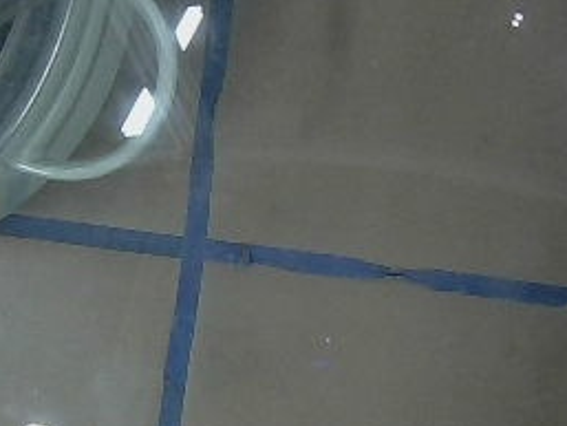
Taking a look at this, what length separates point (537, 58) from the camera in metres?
0.46

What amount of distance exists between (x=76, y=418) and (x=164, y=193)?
0.11 meters

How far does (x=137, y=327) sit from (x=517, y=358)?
176 millimetres

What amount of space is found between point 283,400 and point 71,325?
10.3cm

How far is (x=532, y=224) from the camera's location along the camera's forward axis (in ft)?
1.53

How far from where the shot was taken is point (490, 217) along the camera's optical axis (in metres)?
0.47

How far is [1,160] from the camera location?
0.33 meters

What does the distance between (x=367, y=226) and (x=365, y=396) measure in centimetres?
7.9

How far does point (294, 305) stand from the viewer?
464 millimetres

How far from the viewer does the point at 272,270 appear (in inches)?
18.20

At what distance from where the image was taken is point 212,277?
46.1cm

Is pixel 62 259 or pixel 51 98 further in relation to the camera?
pixel 62 259

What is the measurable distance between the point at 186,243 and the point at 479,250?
0.438 ft

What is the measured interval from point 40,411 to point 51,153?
0.549ft

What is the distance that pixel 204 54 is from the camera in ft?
1.49

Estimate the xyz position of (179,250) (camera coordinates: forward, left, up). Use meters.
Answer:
(0.460, 0.047, -0.017)

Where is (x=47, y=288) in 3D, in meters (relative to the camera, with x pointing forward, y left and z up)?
(0.458, 0.106, -0.034)

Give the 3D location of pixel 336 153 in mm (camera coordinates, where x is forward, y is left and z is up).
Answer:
(460, -24, 26)

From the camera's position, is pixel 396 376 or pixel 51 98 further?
pixel 396 376

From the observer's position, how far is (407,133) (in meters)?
0.46
